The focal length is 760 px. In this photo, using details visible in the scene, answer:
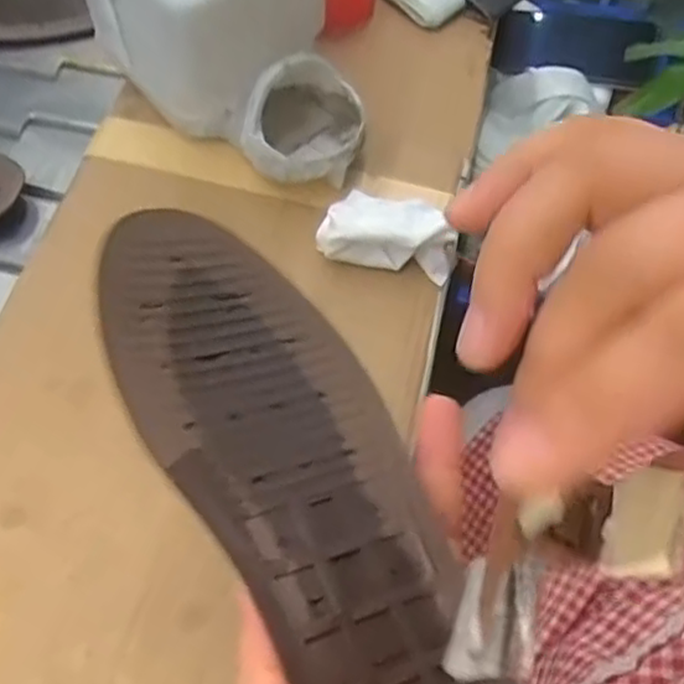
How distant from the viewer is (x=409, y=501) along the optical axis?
0.800 ft

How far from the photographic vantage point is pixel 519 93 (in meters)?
0.623

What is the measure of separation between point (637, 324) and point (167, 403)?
0.146 metres

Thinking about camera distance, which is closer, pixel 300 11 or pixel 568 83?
pixel 300 11

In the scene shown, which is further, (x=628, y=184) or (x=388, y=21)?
(x=388, y=21)

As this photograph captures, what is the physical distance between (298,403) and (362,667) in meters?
0.086

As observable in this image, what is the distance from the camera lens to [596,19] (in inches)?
28.57

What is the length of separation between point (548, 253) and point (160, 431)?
130 millimetres

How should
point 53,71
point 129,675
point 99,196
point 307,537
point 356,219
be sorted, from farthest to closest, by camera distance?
point 53,71, point 99,196, point 356,219, point 129,675, point 307,537

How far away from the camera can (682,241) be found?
155 millimetres

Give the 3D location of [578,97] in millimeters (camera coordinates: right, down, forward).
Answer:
(190, -197, 616)

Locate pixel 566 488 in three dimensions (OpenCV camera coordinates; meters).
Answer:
(0.045, 0.029, 0.152)

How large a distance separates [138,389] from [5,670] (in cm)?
18.2

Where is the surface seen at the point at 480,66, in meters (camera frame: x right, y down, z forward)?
(0.093, -0.186, 0.517)

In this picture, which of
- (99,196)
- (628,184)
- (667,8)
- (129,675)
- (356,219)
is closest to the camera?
(628,184)

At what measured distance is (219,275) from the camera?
0.896 feet

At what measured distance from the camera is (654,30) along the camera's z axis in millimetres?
722

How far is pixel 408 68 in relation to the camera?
0.509m

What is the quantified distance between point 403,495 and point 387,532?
15 mm

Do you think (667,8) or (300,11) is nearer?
(300,11)

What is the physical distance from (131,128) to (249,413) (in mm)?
309

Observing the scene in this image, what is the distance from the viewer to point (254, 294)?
0.275 meters

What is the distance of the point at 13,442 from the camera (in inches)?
15.80
